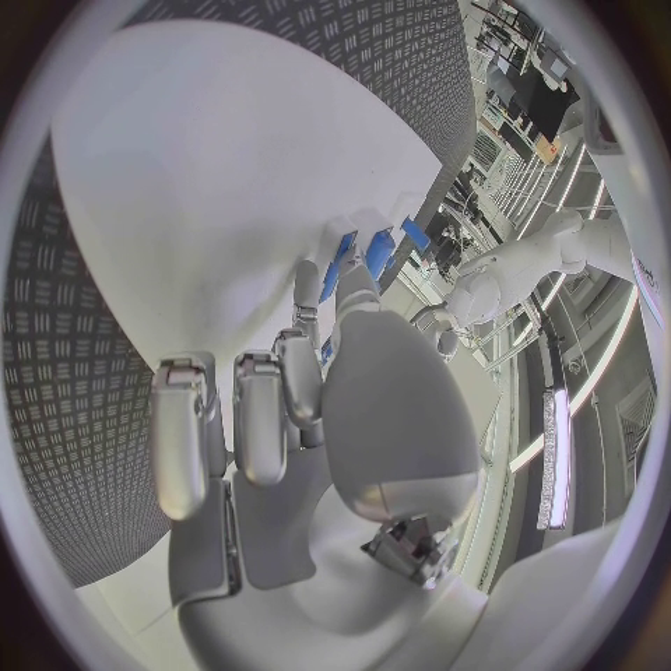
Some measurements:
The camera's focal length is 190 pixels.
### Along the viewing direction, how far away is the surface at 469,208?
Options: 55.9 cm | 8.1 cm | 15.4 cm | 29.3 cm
55.9 cm

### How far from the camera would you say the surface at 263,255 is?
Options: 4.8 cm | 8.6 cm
8.6 cm

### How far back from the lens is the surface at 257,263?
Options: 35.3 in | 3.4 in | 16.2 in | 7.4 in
3.4 in

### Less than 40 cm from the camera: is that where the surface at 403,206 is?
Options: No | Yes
Yes

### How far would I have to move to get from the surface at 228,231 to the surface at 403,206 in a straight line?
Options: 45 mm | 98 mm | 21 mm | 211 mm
211 mm

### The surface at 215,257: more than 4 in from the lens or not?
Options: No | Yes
No

